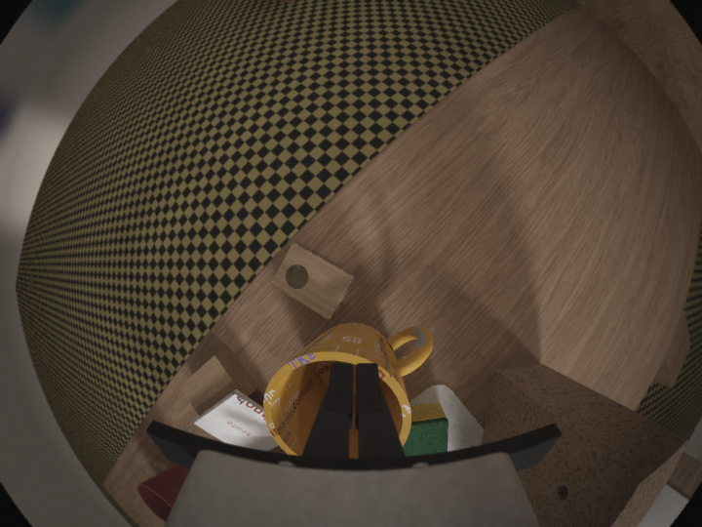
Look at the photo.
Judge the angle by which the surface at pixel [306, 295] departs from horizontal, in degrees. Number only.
0

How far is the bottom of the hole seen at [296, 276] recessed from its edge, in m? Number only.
0.014

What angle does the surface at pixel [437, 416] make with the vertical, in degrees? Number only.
2

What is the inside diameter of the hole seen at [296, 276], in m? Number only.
0.021

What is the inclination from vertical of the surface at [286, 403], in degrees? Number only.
1

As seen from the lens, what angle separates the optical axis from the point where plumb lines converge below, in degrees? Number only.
7

